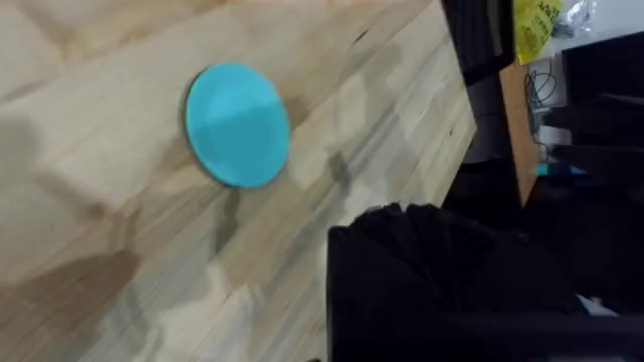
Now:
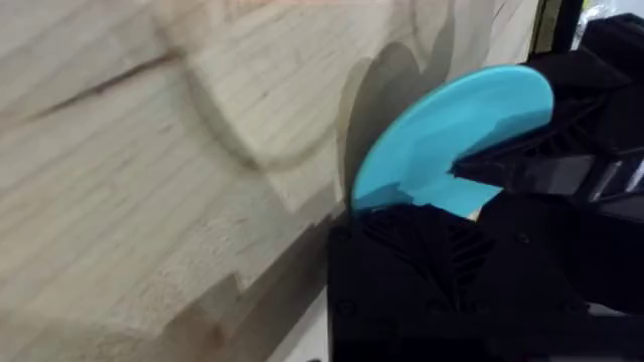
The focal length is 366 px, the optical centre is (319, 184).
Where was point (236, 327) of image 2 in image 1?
[112, 211]
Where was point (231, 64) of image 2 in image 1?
[76, 84]
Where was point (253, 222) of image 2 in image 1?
[110, 156]
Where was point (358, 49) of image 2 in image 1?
[174, 73]
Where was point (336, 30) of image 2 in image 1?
[149, 65]
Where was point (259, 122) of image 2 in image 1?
[101, 108]
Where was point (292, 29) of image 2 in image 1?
[113, 67]
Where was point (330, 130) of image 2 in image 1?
[162, 114]
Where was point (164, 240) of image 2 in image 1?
[52, 154]
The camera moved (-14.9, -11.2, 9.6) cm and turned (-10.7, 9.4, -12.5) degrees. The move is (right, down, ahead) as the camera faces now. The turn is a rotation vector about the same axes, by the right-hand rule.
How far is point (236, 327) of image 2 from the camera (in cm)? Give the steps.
Same point in image 1: (112, 211)
Lens distortion: small
With the camera's turn undone = (112, 211) rotated by (10.7, -9.4, 12.5) degrees = (27, 83)
Parallax in y = 83 - 327 = -244 px
Pixels from centre = 83 - 184 = -101 px
Depth = (focal length * move down - pixels from centre * move ahead) / parallax = (366 * (-11.2) - (-101) * 9.6) / (-244) = (-4099.2 - (-969.6)) / (-244) = -3129.6 / (-244) = 12.8 cm
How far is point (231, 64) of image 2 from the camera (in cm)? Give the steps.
Same point in image 1: (76, 84)
Lens distortion: small
With the camera's turn undone = (76, 84) rotated by (10.7, -9.4, 12.5) degrees = (-8, -87)
Parallax in x = -8 - 231 = -239 px
Pixels from centre = -8 - 319 = -327 px
Depth = (focal length * move right - pixels from centre * move ahead) / parallax = (366 * (-14.9) - (-327) * 9.6) / (-239) = (-5453.4 - (-3139.2)) / (-239) = -2314.2 / (-239) = 9.7 cm
